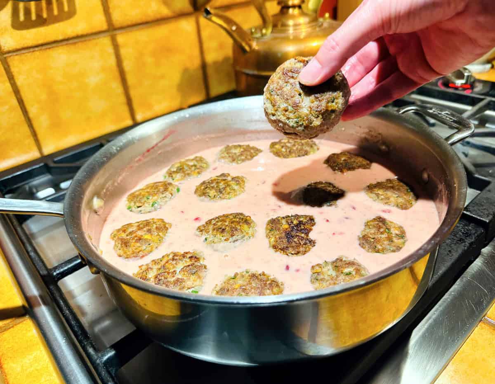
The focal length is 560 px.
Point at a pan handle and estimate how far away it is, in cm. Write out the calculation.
Pixel: (444, 119)
Opposite edges: (403, 107), (472, 133)
Apparent size = √((472 - 403)² + (133 - 107)²) = 74 px
Physical size ≈ 5.9 cm
Depth = focal length · physical size / apparent size = 560 · 5.9 / 74 = 44.6 cm
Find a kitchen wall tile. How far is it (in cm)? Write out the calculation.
Pixel: (71, 92)
Opposite edges: (8, 60), (131, 122)
Apparent size = √((131 - 8)² + (122 - 60)²) = 138 px
Physical size ≈ 14.4 cm
Depth = focal length · physical size / apparent size = 560 · 14.4 / 138 = 58.4 cm
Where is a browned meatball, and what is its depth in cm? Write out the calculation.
Pixel: (304, 101)
Opposite edges: (263, 96), (345, 107)
Apparent size = √((345 - 263)² + (107 - 96)²) = 83 px
Physical size ≈ 6.2 cm
Depth = focal length · physical size / apparent size = 560 · 6.2 / 83 = 41.8 cm
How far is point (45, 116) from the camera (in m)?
0.570
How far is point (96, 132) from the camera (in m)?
0.612
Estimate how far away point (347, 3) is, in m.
0.759
